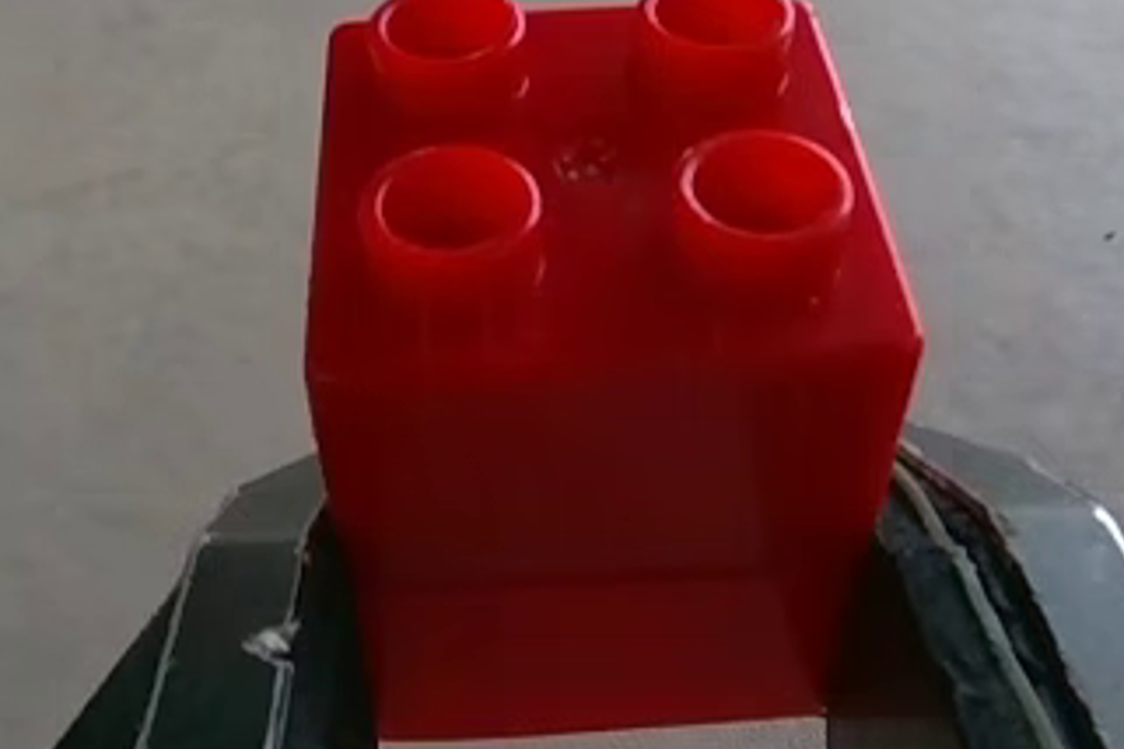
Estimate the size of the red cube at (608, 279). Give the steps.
True span ~ 4.8 cm
Edges: (594, 7), (633, 727)
Span in pixels = sqrt((633 - 594)**2 + (727 - 7)**2) = 721 px
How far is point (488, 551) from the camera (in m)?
0.08
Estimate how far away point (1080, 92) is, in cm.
18.3
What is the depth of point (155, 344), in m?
0.17
